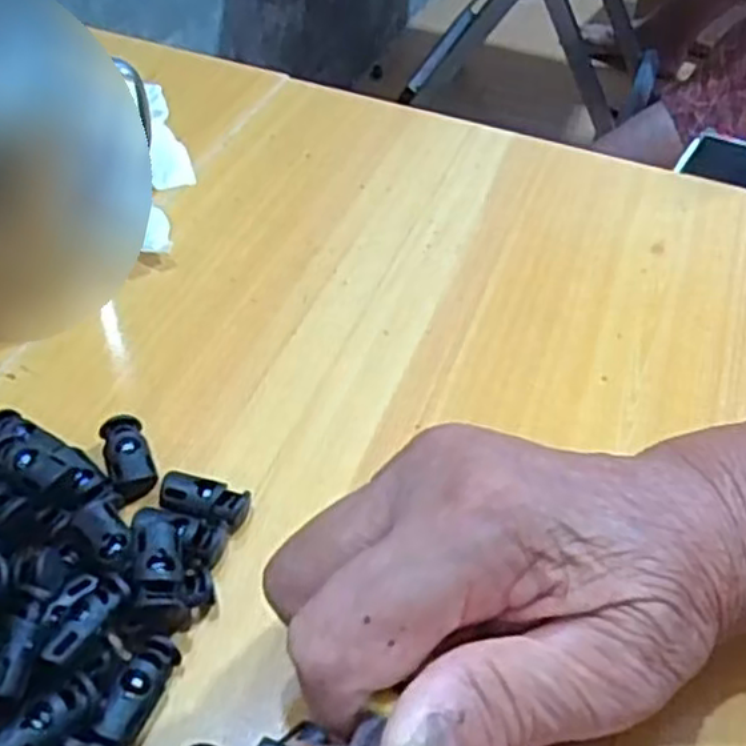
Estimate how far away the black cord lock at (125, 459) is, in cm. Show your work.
Edges: (115, 417), (140, 499)
Physical size ≈ 2.8 cm
Size in pixels = √((140 - 115)² + (499 - 417)²) = 86 px
Focal length ≈ 880 px
Distance = focal length × physical size / size in pixels = 880 × 2.8 / 86 = 28.7 cm
